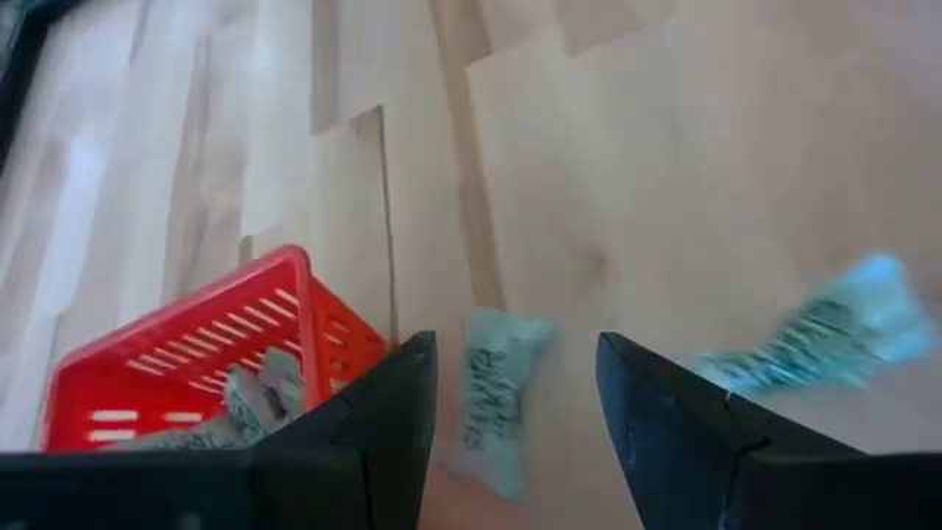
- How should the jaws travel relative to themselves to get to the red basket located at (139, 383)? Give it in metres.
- left by 0.135 meters; down by 0.044 meters; forward by 0.053 meters
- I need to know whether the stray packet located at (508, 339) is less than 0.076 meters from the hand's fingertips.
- yes
